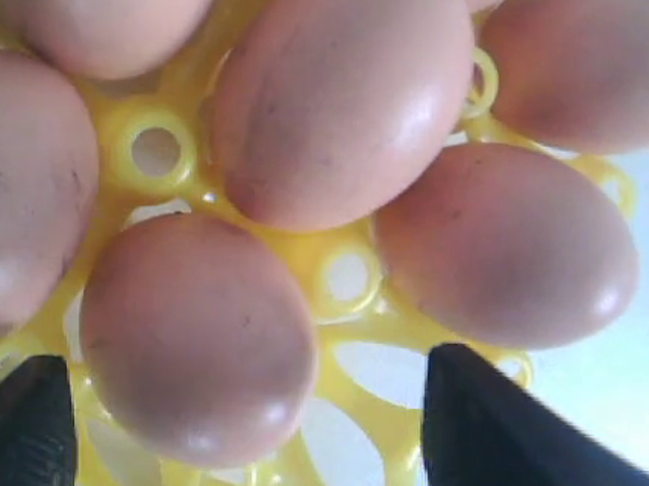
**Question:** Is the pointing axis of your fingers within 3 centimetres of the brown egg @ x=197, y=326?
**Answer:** Yes

